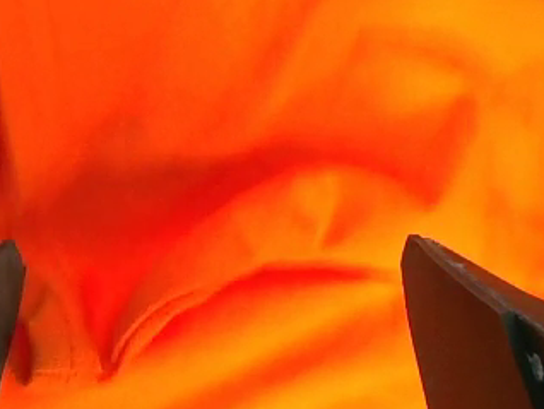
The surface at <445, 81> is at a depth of 216 mm.
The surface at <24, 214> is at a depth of 168 mm.
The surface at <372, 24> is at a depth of 202 mm.
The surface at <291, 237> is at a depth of 192 mm.
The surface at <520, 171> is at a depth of 239 mm.
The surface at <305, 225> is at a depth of 192 mm.
